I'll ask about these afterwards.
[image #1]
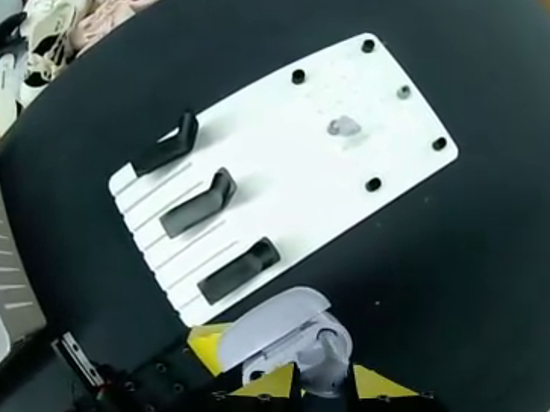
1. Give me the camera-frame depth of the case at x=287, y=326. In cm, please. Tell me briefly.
Estimated at 10.5 centimetres.
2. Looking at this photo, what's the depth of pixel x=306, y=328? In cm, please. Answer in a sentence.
Its depth is about 10.5 centimetres.
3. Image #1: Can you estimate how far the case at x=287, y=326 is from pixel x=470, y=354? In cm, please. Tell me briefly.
~26.3 centimetres
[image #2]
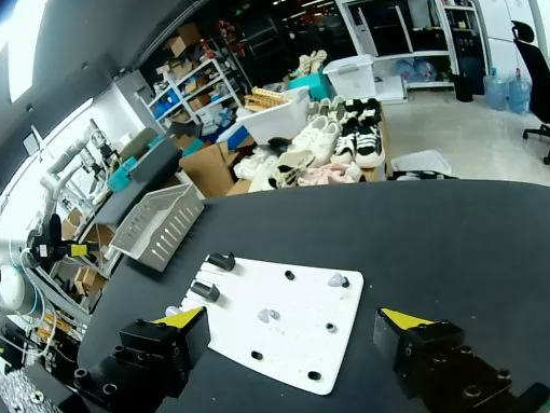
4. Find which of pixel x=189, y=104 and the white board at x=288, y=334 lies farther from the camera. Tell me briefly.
Pixel x=189, y=104.
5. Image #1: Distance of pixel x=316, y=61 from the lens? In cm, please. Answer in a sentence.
The depth is 28.6 centimetres.
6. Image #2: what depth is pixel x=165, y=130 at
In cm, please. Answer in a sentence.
I'd estimate 444.9 centimetres.
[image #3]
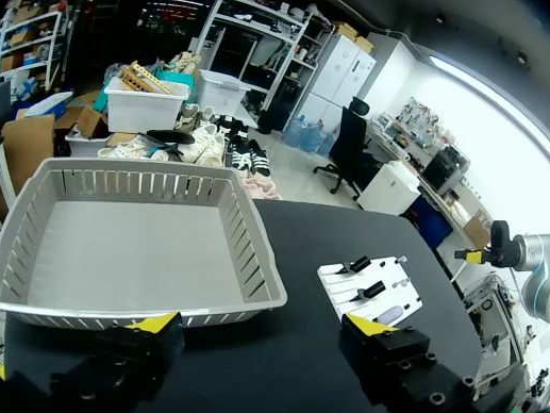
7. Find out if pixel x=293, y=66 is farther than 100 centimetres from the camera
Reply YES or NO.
YES
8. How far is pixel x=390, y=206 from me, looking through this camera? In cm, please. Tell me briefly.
226.3 centimetres from the camera.
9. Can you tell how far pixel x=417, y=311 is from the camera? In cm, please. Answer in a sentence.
It's roughly 42.6 centimetres from the lens.
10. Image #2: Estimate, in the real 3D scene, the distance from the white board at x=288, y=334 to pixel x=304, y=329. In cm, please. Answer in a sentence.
It's about 2.2 centimetres.
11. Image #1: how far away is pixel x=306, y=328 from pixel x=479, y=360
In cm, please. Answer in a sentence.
That's roughly 27.0 centimetres.
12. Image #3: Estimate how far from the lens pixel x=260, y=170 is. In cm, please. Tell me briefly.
96.9 centimetres from the camera.
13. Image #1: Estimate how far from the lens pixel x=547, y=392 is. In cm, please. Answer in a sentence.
The camera is 23.7 centimetres from pixel x=547, y=392.
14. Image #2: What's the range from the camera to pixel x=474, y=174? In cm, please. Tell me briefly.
About 108.2 centimetres.
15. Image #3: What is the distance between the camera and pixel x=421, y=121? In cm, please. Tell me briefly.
Around 287.3 centimetres.
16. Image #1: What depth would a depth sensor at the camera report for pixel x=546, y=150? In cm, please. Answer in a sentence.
It's roughly 27.8 centimetres from the lens.
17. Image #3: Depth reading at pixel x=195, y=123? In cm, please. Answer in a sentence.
The camera is 109.3 centimetres from pixel x=195, y=123.
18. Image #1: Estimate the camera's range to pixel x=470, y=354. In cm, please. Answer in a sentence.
I'd estimate 25.2 centimetres.
